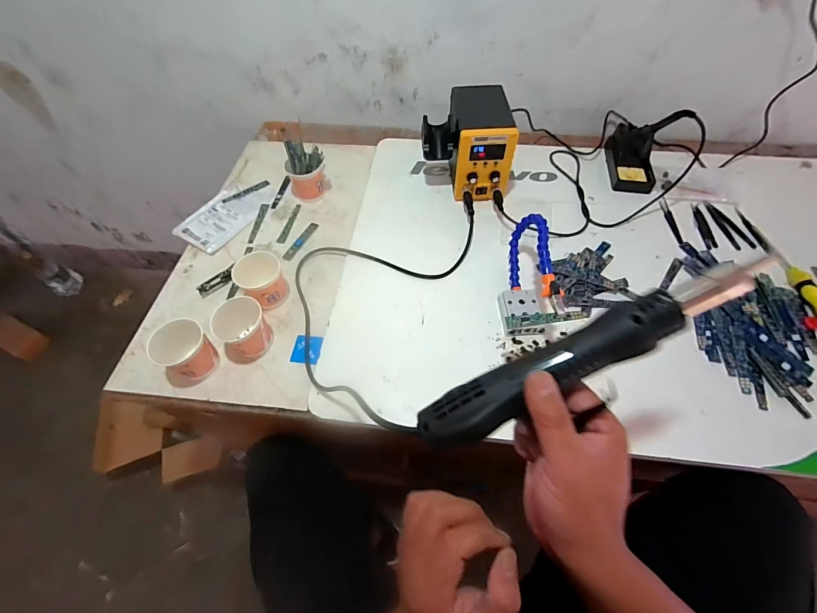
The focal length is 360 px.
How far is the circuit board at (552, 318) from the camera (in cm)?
43.3
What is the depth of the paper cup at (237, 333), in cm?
51.9
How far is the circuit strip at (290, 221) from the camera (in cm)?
68.5
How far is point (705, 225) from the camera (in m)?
0.634
